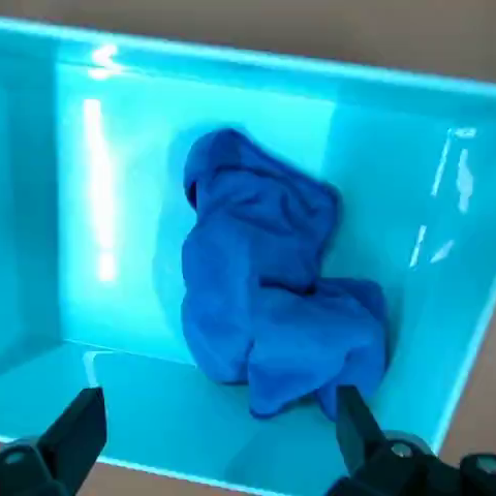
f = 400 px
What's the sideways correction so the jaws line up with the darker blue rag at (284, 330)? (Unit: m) 0.031 meters right
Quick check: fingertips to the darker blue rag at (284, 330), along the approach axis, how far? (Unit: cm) Roughly 8.3 centimeters
